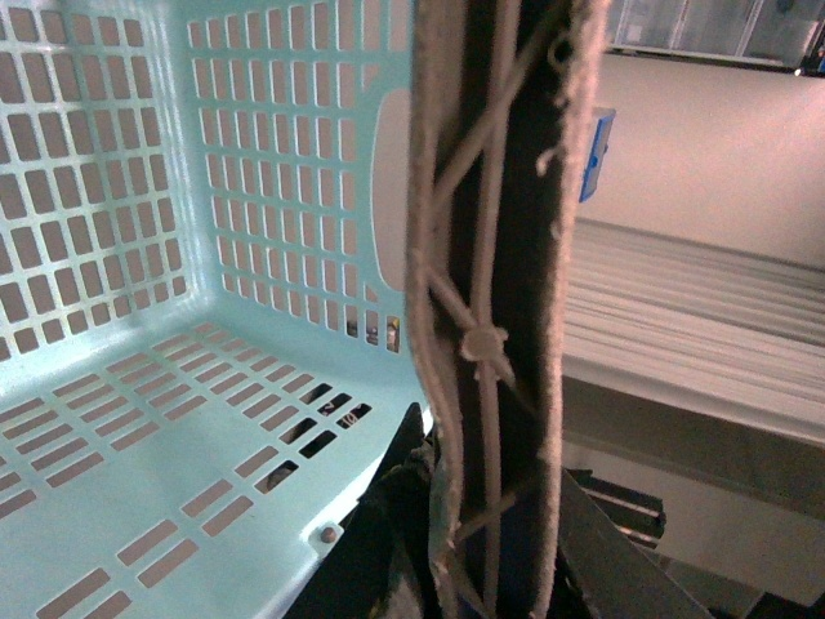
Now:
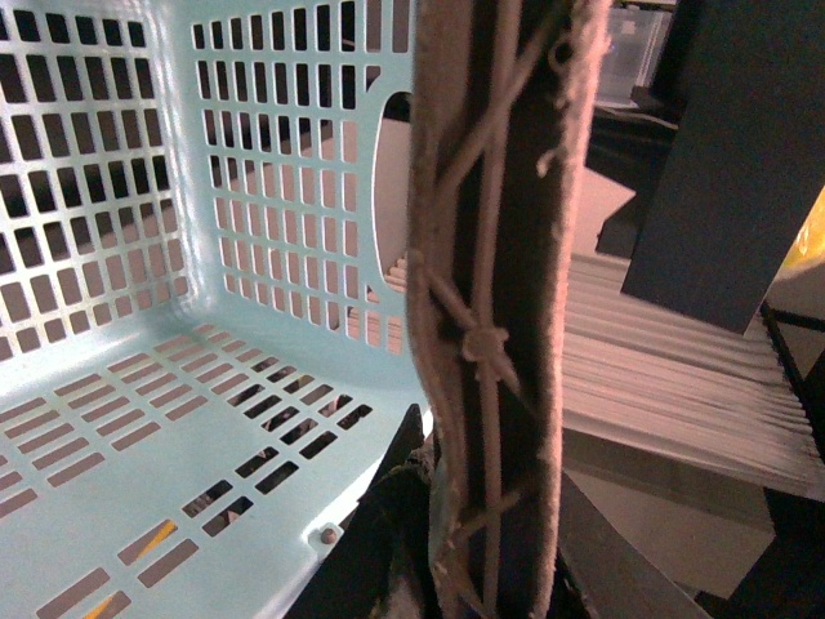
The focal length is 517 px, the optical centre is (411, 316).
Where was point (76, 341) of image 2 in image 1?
[74, 341]
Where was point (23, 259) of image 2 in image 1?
[21, 260]
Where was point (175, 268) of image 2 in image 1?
[173, 268]
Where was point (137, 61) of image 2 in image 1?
[133, 59]
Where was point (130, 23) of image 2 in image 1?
[127, 22]
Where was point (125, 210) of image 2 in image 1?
[123, 210]
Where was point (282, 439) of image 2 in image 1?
[282, 438]
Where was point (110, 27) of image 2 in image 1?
[106, 26]
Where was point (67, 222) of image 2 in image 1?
[64, 222]
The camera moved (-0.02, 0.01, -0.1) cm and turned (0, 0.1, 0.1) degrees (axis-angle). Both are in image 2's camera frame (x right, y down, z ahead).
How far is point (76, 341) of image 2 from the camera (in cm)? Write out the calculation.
Match in image 1: (74, 341)
Lens distortion: small
With the camera's turn undone = (74, 341) rotated by (0, -0.1, -0.1) degrees = (73, 342)
Parallax in x = 73 - 76 = -3 px, too small to triangulate
Depth by eye ≈ 31.2 cm
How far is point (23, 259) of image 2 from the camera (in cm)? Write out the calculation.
Match in image 1: (21, 260)
Lens distortion: small
With the camera's turn undone = (21, 260) rotated by (0, -0.1, -0.1) degrees = (19, 261)
Parallax in x = 19 - 23 = -4 px, too small to triangulate
Depth by eye ≈ 28.2 cm
